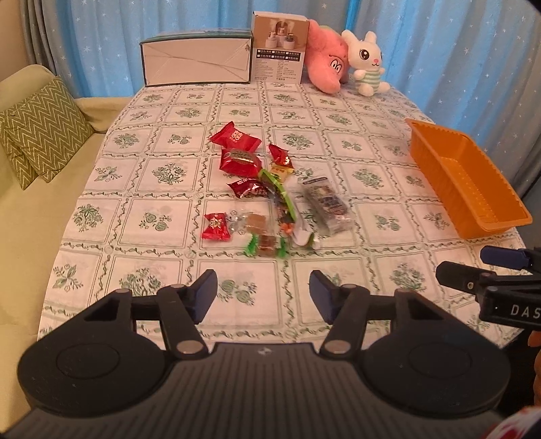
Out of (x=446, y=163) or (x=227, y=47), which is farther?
(x=227, y=47)

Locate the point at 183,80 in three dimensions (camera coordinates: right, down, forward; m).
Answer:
(-0.203, -0.338, 0.555)

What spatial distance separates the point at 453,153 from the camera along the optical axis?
45.7 cm

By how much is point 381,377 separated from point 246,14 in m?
1.013

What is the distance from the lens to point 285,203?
0.294 meters

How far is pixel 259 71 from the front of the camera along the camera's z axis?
582 mm

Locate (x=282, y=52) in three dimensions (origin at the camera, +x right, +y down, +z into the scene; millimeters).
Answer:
(47, -407, 544)

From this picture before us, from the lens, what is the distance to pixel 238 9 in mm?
705

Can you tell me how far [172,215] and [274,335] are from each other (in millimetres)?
188

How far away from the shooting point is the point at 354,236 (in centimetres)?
30.6

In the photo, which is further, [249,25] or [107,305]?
[249,25]

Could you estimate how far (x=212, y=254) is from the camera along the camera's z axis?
0.275 m

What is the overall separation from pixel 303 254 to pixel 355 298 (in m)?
0.199

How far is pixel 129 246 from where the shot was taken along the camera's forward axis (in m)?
0.268

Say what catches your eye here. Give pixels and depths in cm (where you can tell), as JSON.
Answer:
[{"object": "pink plush", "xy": [326, 61], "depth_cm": 56.4}, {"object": "clear dark packet", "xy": [326, 203]}, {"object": "green cushion", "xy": [41, 135]}, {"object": "white box", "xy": [198, 57], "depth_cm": 51.7}, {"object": "printed carton", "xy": [279, 51], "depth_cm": 54.0}, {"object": "long green-edged packet", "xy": [281, 203], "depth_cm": 29.8}]

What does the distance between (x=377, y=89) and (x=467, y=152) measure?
12.29 inches

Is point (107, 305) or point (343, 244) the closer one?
point (107, 305)

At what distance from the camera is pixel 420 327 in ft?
0.198
